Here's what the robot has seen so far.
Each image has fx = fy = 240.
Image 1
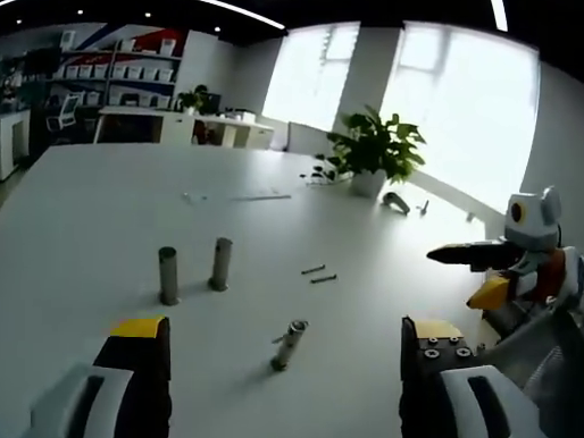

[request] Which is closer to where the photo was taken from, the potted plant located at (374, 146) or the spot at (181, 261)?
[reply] The spot at (181, 261)
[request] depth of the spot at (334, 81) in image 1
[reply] 3.05 meters
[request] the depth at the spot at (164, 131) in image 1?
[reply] 2.38 meters
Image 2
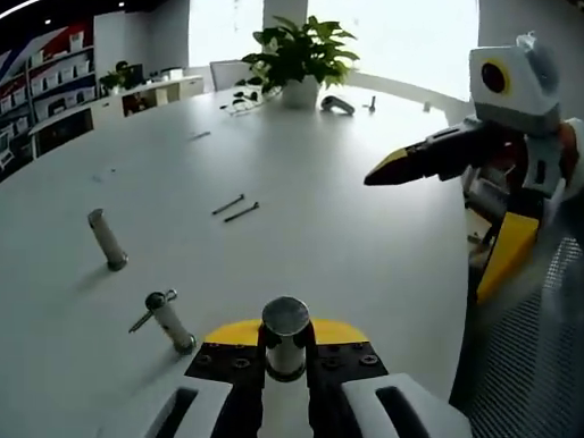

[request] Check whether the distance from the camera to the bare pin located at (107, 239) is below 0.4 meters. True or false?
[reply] True
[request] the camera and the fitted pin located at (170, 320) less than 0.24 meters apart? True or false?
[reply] True
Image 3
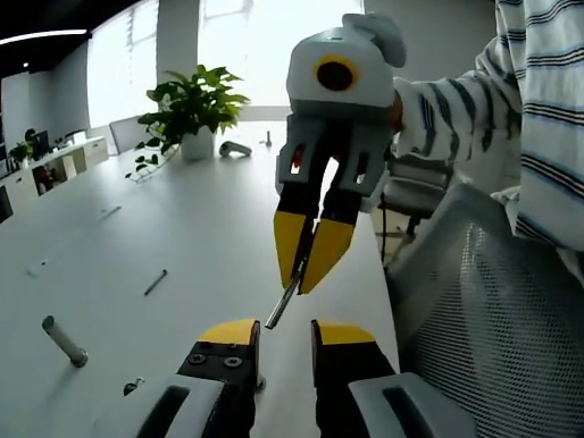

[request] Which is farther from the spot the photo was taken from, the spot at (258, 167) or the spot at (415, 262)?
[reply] The spot at (258, 167)
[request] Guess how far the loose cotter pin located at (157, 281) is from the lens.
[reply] 0.28 meters
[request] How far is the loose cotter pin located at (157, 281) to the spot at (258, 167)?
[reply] 0.52 meters
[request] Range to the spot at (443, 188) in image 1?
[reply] 2.14 meters
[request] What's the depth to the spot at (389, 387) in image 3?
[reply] 0.05 meters
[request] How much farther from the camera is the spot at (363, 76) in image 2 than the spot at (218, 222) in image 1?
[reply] 1.65 meters
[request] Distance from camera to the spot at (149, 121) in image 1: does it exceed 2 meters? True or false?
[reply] True
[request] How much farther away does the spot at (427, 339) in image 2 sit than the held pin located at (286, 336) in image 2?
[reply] 0.07 meters
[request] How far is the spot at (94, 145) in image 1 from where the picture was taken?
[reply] 0.66 meters
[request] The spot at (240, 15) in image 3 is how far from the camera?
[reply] 1.86 meters
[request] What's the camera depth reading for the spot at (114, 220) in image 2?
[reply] 0.26 meters
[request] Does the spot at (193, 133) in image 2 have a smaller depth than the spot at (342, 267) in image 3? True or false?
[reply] False
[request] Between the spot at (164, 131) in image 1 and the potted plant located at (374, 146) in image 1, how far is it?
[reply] 2.47 meters
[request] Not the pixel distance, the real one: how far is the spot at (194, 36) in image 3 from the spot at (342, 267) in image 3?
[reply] 2.88 meters
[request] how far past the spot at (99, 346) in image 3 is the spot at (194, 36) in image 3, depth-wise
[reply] 1.78 meters
